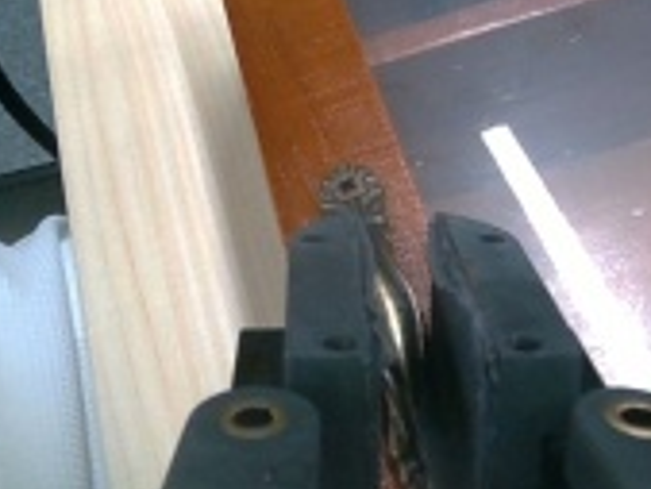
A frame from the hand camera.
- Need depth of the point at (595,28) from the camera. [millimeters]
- 187 mm
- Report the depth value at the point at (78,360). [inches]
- 11.3 in
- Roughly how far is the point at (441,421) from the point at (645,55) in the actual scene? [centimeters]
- 12.3 cm
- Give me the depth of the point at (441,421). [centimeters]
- 9.3 cm
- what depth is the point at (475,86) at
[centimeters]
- 18.3 cm
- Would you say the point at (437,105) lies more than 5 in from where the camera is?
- yes
